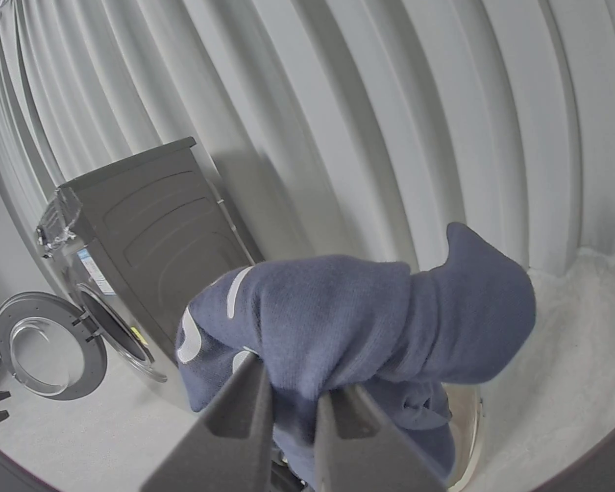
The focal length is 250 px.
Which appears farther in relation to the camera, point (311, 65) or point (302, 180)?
point (302, 180)

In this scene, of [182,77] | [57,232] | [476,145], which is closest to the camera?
[57,232]

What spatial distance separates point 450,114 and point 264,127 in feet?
1.772

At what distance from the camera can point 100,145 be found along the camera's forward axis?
98.9cm

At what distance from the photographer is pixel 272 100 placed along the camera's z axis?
68.0cm

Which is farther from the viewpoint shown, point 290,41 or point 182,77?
point 182,77

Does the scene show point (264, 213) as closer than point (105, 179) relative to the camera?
No

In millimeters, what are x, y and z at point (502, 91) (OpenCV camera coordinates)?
(513, -373, 489)

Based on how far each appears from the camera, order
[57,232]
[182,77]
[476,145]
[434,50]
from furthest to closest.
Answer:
[182,77] > [476,145] > [434,50] > [57,232]

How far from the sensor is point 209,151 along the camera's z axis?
31.40 inches

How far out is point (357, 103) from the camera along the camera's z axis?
2.051ft

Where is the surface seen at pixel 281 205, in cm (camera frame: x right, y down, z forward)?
(-9.7, -15.1, 93.1)

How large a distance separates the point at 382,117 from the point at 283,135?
0.300 meters

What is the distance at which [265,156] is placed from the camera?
2.612 feet

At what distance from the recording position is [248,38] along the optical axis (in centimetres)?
59.1

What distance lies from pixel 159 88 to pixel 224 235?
2.095ft

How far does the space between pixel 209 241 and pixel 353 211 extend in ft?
1.524

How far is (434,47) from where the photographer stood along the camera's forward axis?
0.495m

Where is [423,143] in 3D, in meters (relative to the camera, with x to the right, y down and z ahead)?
(0.308, -0.258, 0.601)

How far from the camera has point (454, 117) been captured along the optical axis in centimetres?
59.4

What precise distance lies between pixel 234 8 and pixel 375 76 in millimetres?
480

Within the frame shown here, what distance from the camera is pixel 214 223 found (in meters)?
0.702

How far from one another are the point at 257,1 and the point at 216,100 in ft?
1.149
